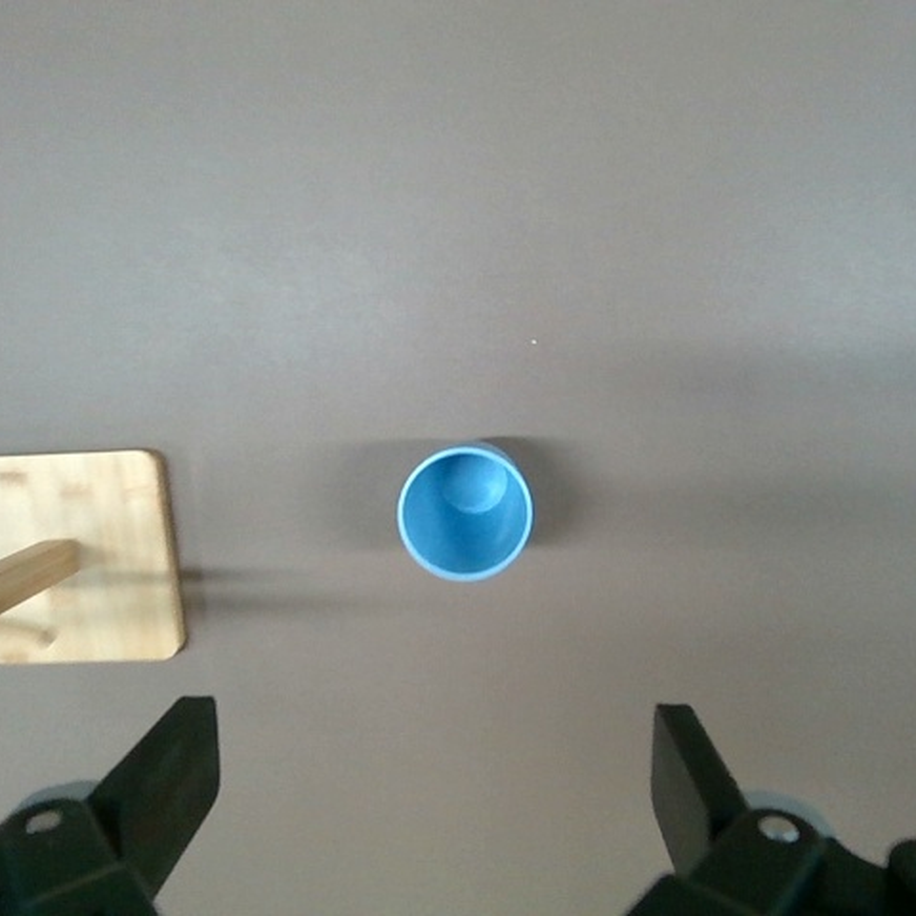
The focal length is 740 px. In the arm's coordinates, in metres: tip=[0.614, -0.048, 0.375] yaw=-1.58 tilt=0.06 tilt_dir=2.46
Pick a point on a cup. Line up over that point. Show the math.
Cup: at (466, 500)
Going straight down, the gripper lands at: (487, 485)
Offset right in the image: about -0.015 m
Offset up in the image: about -0.011 m
Image right, in the arm's axes = (cos(yaw), sin(yaw)) = (cos(-1.58), sin(-1.58)) = (-0.009, -1.000)
Image up, in the arm's axes = (-sin(yaw), cos(yaw)) = (1.000, -0.009)
Move = offset right * image right + offset up * image up = -0.015 * (-0.009, -1.000) + (-0.011) * (1.000, -0.009) = (-0.011, 0.015) m
Goal = tip + move = (0.614, -0.048) + (-0.011, 0.015) = (0.603, -0.033) m
Distance to move = sqrt((-0.011)^2 + 0.015^2) = 0.019 m
Lined up before the move (within 0.02 m)? 0.019 < 0.02, so yes
